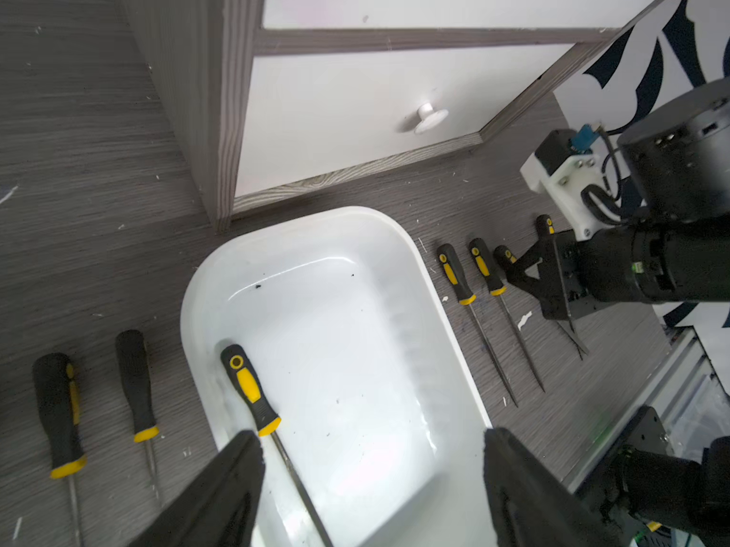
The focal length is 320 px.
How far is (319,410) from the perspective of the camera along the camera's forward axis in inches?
9.53

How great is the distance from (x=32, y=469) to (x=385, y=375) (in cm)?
22.0

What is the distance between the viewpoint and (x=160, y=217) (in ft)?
0.763

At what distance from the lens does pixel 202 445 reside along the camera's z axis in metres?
0.211

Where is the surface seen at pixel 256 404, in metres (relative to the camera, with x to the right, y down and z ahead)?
(-0.072, 0.082, 0.214)

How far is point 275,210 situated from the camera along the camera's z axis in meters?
0.268

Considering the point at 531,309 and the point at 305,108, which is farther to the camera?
the point at 531,309

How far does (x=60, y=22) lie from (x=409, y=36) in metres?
0.273

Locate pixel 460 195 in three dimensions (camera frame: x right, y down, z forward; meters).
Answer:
(0.111, -0.085, 0.367)

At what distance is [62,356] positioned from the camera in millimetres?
184

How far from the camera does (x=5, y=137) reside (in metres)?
0.206

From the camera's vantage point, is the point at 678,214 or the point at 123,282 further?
the point at 123,282

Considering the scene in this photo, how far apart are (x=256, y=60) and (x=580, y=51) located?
0.931 ft

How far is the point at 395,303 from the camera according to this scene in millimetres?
270

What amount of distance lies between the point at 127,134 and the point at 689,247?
0.382 metres

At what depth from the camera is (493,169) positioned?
403mm

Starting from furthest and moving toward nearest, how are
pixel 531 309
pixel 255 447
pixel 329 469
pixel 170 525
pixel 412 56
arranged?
pixel 531 309
pixel 329 469
pixel 412 56
pixel 255 447
pixel 170 525

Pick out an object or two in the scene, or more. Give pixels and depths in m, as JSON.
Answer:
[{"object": "storage box", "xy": [347, 328], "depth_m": 0.265}]
